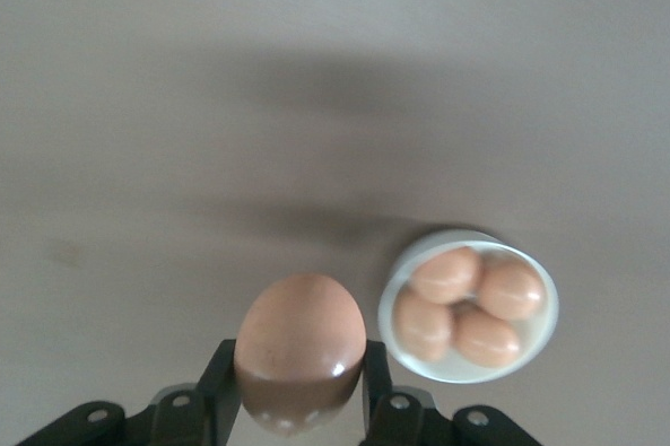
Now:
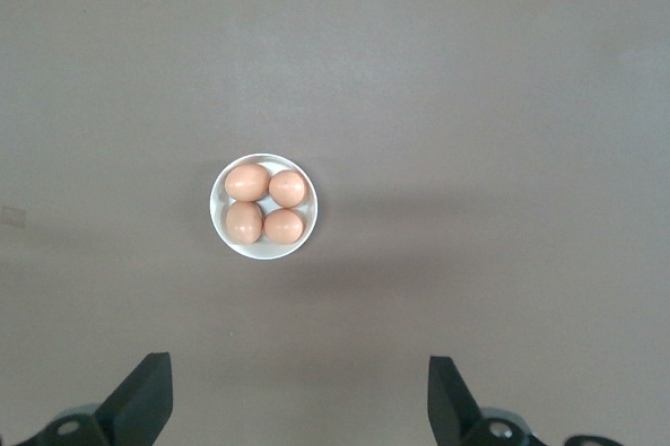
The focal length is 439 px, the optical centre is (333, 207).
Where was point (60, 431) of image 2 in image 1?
on the gripper
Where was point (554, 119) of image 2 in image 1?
out of view
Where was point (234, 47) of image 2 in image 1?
[461, 39]
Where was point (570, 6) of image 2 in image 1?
out of view
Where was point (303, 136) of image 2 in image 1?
[534, 199]
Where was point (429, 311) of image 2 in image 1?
[631, 442]
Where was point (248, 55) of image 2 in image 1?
[481, 56]
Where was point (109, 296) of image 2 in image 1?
[191, 370]
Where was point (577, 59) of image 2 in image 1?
out of view
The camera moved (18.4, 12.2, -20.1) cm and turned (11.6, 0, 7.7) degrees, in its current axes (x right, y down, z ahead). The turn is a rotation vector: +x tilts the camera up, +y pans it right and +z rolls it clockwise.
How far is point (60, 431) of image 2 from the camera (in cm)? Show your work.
Same point in image 1: it moves with the camera, so can't triangulate
Depth ≈ 10.3 cm
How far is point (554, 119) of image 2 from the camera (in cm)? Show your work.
Same point in image 1: out of view, so can't triangulate
Depth ≈ 51.1 cm
